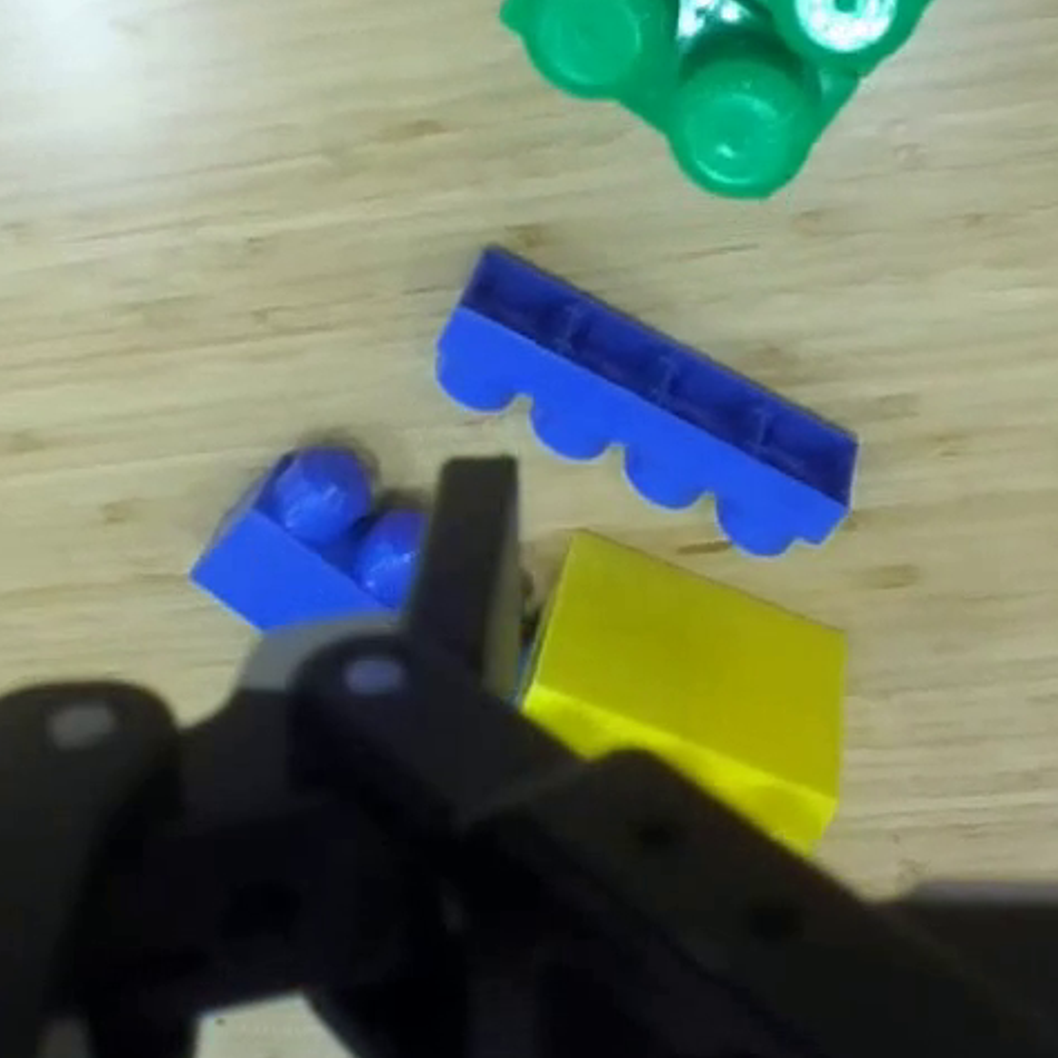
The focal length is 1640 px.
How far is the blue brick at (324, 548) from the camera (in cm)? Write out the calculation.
Actual size ≈ 5.7 cm
Opposite edges: (254, 625), (371, 497)
Apparent size = √((371 - 254)² + (625 - 497)²) = 173 px
Depth = focal length × actual size / apparent size = 1640 × 5.7 / 173 = 54.0 cm
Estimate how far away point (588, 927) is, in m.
0.086
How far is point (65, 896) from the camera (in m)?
0.091
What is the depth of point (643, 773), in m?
0.098
